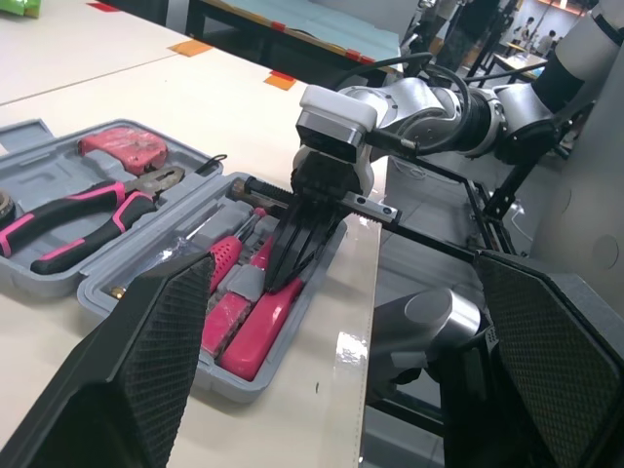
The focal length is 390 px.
> Compute the depth of the point at <67, 149> in camera coordinates.
A: 0.548 m
B: 0.316 m
B: 0.316 m
> Tell me how far it is between the point at <321, 108> and the point at <259, 219>.
A: 0.123 m
B: 0.059 m
C: 0.028 m
D: 0.013 m
A: 0.123 m
> Give the depth of the point at <321, 108> relative to the camera.
A: 0.388 m
B: 0.230 m
B: 0.230 m
> For this image, determine the depth of the point at <494, 302>.
A: 0.095 m
B: 0.049 m
A: 0.095 m
> i need the depth for the point at <115, 294>
A: 0.217 m
B: 0.793 m
C: 0.415 m
D: 1.514 m
A: 0.217 m
> Which of the point at <192, 192> and the point at <453, 365> is at the front, depth-wise?
A: the point at <192, 192>
B: the point at <453, 365>
A: the point at <192, 192>
> quick q: the point at <259, 219> under 0.6 m from the cam?
A: No
B: Yes
B: Yes
> Distance between the point at <115, 294> and the point at <192, 192> please
A: 0.074 m
B: 0.121 m
C: 0.198 m
D: 0.045 m
B: 0.121 m
